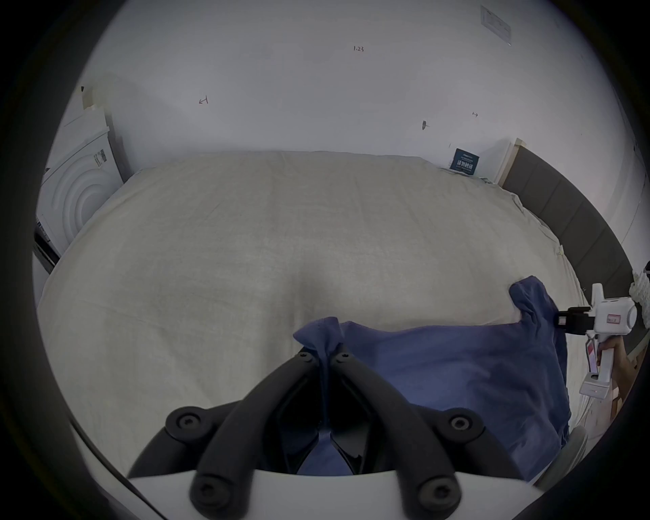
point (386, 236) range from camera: 35.6 centimeters
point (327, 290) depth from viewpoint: 27.0 centimeters
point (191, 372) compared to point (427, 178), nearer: point (191, 372)
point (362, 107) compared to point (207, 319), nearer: point (207, 319)
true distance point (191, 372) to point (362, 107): 95.3 centimeters
